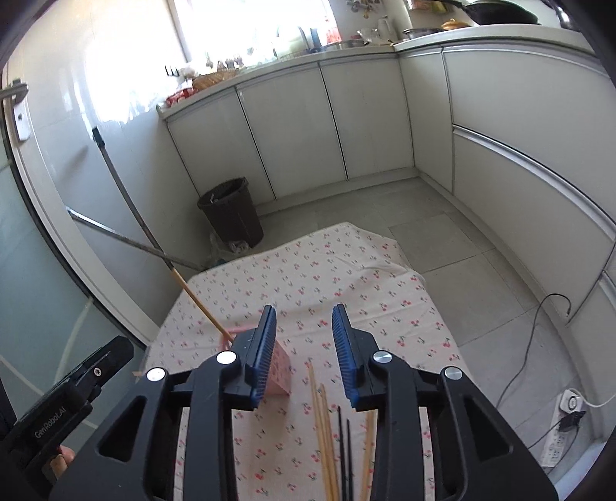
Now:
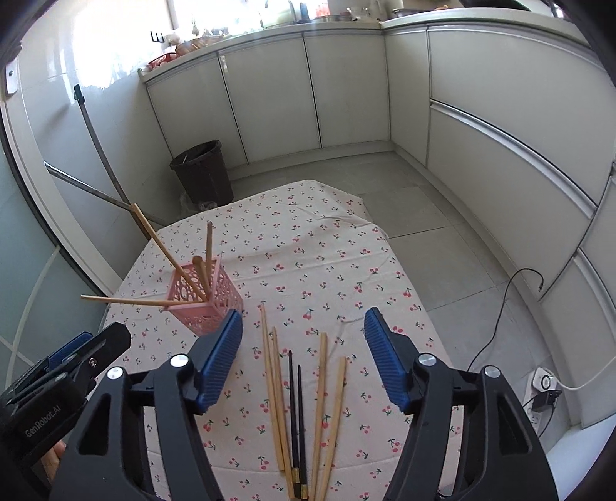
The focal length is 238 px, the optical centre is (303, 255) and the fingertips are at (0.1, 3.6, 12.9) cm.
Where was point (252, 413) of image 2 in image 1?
[304, 463]
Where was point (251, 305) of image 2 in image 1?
[298, 362]
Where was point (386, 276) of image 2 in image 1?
[427, 327]
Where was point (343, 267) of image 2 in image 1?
[386, 321]
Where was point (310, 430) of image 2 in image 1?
[358, 476]
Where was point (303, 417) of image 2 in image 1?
[352, 464]
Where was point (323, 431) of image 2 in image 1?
[370, 475]
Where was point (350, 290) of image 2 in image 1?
[393, 344]
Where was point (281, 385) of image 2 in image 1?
[331, 438]
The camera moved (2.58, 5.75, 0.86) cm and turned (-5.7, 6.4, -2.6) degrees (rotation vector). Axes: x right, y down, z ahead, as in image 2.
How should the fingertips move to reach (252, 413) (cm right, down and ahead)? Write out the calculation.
Match in image 1: (304, 463)
Lens distortion: too large to triangulate
Depth by eye ≈ 24.4 cm
Right of the camera ≈ -6.4 cm
Down from the camera ≈ 19.8 cm
Offset = (right, down, depth) - fingertips = (-6.4, 19.8, 24.4) - (0.1, 3.6, 12.9) = (-6.5, 16.2, 11.5) cm
Between the fingers? no
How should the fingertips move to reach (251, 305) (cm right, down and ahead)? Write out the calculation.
Match in image 1: (298, 362)
Lens distortion: too large to triangulate
Depth by eye ≈ 36.3 cm
Right of the camera ≈ -8.3 cm
Down from the camera ≈ 8.0 cm
Offset = (right, down, depth) - fingertips = (-8.3, 8.0, 36.3) - (0.1, 3.6, 12.9) = (-8.4, 4.4, 23.4) cm
Between the fingers? no
